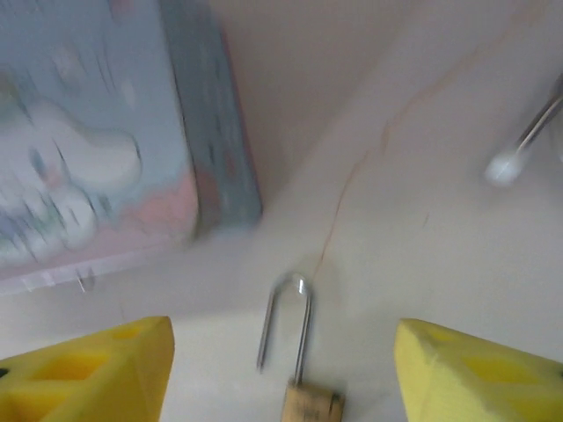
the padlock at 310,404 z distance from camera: 0.175 m
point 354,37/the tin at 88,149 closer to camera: the tin at 88,149
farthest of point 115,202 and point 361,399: point 361,399
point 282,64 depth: 0.188 m
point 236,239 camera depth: 0.195 m
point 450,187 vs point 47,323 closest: point 450,187
